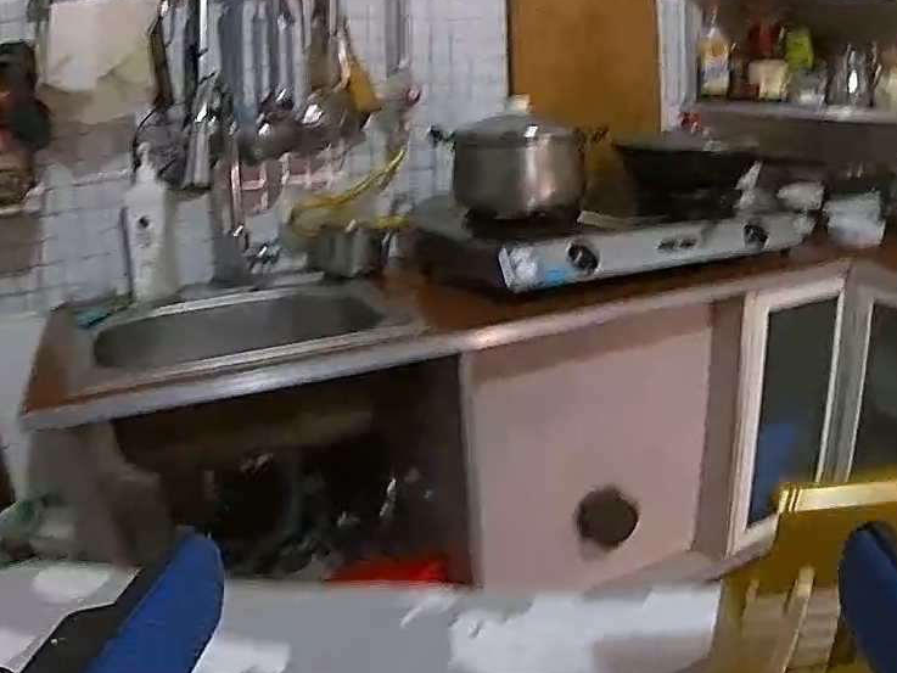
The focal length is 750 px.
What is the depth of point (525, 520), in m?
1.245
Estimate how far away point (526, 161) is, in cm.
124.7
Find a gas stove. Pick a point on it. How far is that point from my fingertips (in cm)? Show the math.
Where the fingertips would meet: at (524, 519), depth ≈ 13.1 cm
Gas stove: at (515, 258), depth ≈ 113.5 cm
Forward = object depth − fingertip depth = 113.5 − 13.1 = 100.4 cm
Right of the fingertips ≈ -1.6 cm
Down from the fingertips ≈ -13.2 cm
Distance = √(forward² + right² + down²) = √(100.4² + (-1.6)² + (-13.2)²) = 101.3 cm
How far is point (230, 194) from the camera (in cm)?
130.2
